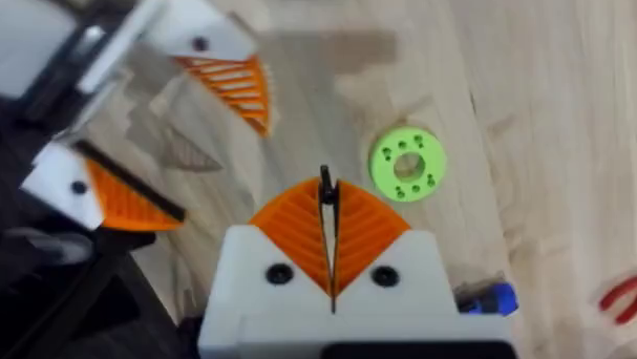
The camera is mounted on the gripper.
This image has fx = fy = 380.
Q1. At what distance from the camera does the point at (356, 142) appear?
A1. approximately 447 mm

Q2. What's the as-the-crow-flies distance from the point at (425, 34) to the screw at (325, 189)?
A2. approximately 301 mm

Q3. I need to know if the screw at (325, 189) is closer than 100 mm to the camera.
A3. nope

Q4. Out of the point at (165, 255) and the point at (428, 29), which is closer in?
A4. the point at (428, 29)

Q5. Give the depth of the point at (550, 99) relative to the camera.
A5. approximately 453 mm

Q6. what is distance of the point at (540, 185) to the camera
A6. approximately 492 mm

